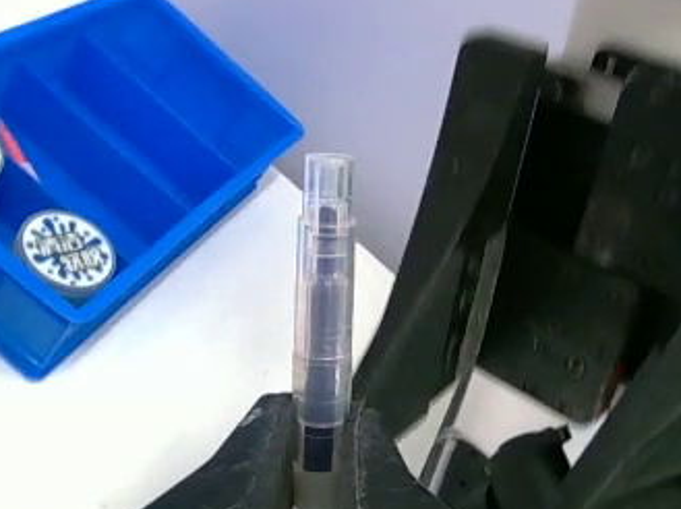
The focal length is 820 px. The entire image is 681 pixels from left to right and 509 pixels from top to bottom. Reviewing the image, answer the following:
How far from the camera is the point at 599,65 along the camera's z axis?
212mm

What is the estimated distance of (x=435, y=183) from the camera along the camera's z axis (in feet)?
0.693

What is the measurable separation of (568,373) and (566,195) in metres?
0.051

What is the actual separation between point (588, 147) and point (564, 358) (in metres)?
0.059

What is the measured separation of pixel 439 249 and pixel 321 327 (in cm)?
7.8

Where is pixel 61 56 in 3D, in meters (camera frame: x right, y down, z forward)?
(-0.230, -0.162, 0.689)

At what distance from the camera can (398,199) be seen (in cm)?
87.1

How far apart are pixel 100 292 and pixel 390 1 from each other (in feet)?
1.387

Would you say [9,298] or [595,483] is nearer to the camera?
[595,483]

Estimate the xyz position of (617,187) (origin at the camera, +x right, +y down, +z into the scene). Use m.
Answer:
(0.069, -0.017, 0.204)

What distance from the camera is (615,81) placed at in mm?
207

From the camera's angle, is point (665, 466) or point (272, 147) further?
point (272, 147)

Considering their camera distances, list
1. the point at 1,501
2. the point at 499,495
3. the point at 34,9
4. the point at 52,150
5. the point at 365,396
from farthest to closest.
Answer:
the point at 34,9
the point at 52,150
the point at 499,495
the point at 1,501
the point at 365,396

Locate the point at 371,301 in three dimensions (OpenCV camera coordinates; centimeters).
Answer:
(3.1, 4.7, 81.0)

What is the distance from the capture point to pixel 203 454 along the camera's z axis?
0.582 meters

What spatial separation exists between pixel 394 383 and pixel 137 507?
38.0cm

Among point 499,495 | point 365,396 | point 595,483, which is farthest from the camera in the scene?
point 499,495

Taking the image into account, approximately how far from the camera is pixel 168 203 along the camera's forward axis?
64.4cm

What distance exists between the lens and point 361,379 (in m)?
0.197

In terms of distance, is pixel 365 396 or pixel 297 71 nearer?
pixel 365 396

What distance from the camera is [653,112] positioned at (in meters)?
0.195

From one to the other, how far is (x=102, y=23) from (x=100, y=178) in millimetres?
149

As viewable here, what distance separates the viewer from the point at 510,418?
812 mm
